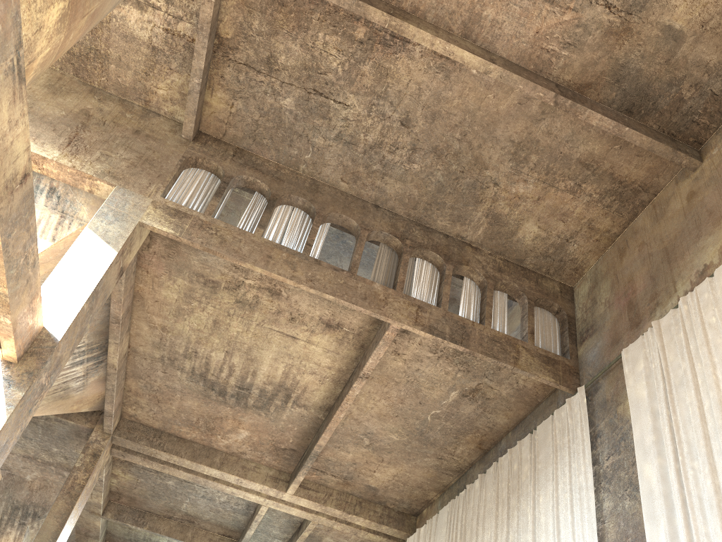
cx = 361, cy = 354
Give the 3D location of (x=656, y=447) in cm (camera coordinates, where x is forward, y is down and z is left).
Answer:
(827, 124, -395)

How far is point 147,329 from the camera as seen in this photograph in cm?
1269

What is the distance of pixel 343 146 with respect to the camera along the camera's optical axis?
1125cm

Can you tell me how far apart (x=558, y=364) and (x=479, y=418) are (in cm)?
241

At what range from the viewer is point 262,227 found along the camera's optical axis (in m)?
10.6

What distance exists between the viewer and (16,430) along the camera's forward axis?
303 inches

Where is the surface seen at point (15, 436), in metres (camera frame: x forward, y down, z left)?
(7.72, 1.02, 4.31)

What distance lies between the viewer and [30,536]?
62.5ft

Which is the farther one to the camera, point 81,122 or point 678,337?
point 81,122

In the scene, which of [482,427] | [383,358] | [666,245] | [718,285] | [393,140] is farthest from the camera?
[482,427]

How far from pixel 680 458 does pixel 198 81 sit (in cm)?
929

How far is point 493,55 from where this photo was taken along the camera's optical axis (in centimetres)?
953

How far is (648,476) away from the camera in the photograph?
8.25 m

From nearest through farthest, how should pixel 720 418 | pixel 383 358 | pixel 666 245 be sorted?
pixel 720 418 < pixel 666 245 < pixel 383 358

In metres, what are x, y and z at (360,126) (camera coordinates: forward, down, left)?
(10.90, -4.01, 0.01)

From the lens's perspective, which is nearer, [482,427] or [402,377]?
[402,377]

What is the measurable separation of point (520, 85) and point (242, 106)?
4.81 meters

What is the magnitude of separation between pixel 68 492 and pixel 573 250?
39.8ft

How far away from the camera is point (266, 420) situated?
14.5m

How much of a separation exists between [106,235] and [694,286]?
874 centimetres

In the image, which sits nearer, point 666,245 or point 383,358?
point 666,245

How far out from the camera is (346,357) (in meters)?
12.3

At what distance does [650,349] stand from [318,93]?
6803mm
